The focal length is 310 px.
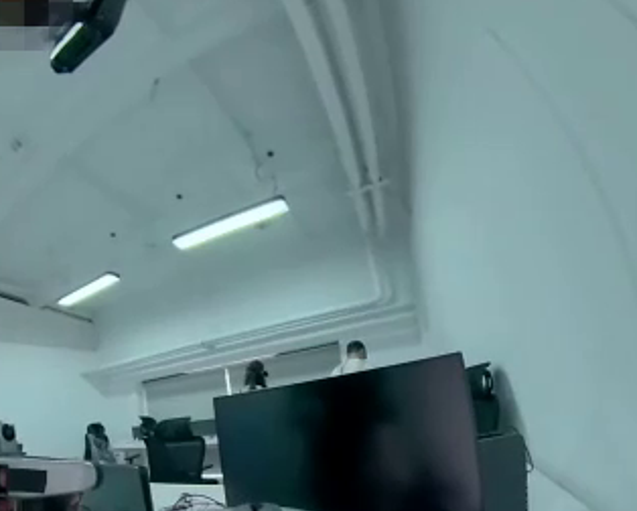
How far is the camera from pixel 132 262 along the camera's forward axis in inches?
143.45

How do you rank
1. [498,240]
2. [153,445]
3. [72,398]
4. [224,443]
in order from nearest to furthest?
1. [224,443]
2. [498,240]
3. [153,445]
4. [72,398]

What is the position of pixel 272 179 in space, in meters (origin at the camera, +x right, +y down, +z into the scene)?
(-0.435, -0.764, 3.132)

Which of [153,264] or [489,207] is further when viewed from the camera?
[153,264]

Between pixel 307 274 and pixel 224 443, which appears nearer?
pixel 224 443

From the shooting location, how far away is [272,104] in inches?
95.54

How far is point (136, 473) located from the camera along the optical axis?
75.2 cm

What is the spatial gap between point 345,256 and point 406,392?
3039 mm

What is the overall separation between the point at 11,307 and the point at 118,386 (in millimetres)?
2073

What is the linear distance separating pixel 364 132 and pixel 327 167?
928 millimetres

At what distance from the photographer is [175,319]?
3816 mm

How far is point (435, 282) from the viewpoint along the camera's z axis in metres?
2.652

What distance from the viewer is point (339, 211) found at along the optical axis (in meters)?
3.692

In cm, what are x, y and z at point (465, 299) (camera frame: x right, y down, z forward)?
(91.0, 22.9, 186.2)

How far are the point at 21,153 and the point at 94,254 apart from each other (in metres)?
1.720

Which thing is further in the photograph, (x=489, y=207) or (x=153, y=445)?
(x=153, y=445)

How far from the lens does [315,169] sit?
3.144 m

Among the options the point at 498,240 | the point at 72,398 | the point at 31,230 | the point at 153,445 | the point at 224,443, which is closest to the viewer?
the point at 224,443

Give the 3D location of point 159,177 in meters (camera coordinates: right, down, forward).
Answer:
(-1.432, -0.797, 2.711)

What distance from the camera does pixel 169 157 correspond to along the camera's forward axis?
2.553m

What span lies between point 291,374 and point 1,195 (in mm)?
3737

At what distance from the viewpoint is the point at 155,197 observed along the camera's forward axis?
9.491 feet

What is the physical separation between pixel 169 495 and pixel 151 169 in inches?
102.93
